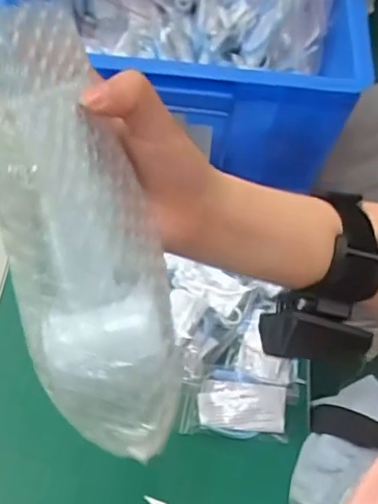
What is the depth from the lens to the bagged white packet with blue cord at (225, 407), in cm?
49.8
